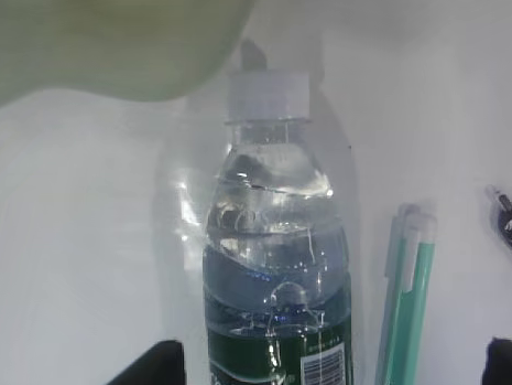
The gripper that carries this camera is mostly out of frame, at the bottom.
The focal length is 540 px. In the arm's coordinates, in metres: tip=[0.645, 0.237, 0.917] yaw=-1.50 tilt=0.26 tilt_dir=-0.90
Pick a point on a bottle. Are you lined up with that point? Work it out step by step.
Bottle: at (281, 355)
Where the gripper would land: (285, 276)
Offset right in the image ~ -0.002 m
Offset up in the image ~ -0.029 m
Image right, in the arm's axes = (cos(yaw), sin(yaw)) = (cos(-1.50), sin(-1.50)) = (0.071, -0.997)
Image up, in the arm's axes = (-sin(yaw), cos(yaw)) = (0.997, 0.071)
Move = offset right * image right + offset up * image up = -0.002 * (0.071, -0.997) + (-0.029) * (0.997, 0.071) = (-0.029, 0.000) m
Goal = tip + move = (0.645, 0.237) + (-0.029, 0.000) = (0.616, 0.237) m
Length of the move = sqrt((-0.029)**2 + 0.000**2) = 0.029 m
Lined up (within 0.02 m)? 0.029 >= 0.02, so no
